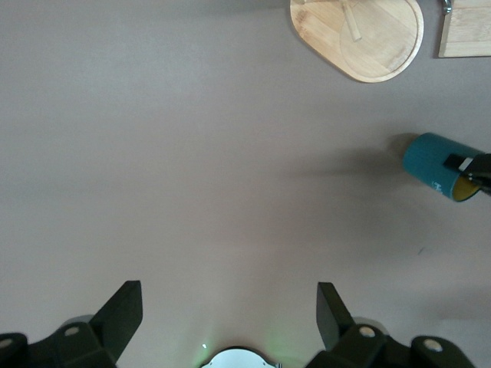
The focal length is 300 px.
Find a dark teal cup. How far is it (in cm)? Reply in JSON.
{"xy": [425, 156], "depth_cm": 47.7}
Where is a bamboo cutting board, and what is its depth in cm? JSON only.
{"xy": [370, 38], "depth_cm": 46.3}
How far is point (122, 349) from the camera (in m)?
0.12
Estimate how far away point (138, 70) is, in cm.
49.7
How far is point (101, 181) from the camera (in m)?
0.56
